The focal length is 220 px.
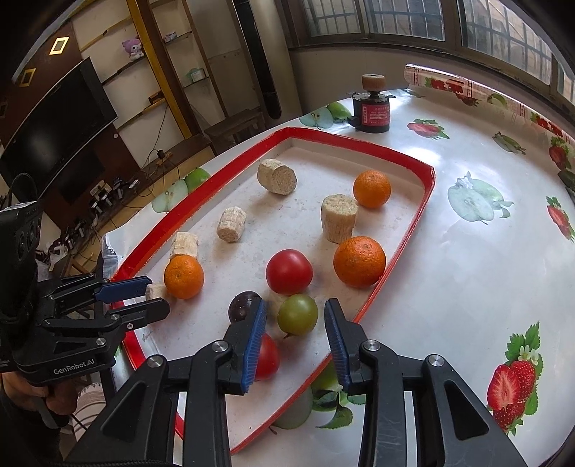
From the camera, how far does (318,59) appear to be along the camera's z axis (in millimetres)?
1287

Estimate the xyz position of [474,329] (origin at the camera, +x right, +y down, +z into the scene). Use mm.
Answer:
(133, 60, 113)

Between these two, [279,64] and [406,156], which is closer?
[406,156]

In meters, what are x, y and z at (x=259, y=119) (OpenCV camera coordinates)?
(-0.233, -0.880, 1.323)

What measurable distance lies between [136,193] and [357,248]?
174.3cm

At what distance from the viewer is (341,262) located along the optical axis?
143mm

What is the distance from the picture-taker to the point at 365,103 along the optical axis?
0.846 ft

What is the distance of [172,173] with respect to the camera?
1418 millimetres

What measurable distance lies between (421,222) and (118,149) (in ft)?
7.009

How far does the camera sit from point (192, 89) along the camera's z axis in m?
1.355

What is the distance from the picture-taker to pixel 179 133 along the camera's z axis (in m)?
1.613

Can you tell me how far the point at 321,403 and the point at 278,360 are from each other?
0.042m

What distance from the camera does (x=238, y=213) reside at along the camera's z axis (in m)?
0.196

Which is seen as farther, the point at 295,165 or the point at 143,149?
the point at 143,149

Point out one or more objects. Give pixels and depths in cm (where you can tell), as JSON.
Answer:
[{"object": "fruit-print tablecloth", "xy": [485, 252]}, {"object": "red tomato", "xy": [268, 357], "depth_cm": 11.5}, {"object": "red-rimmed white tray", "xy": [406, 237], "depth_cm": 14.2}, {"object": "plum", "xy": [243, 305]}, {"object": "green fruit", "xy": [297, 314], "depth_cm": 12.5}]

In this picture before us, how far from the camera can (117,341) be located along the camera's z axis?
0.327 ft

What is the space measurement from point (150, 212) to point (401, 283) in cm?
30.7
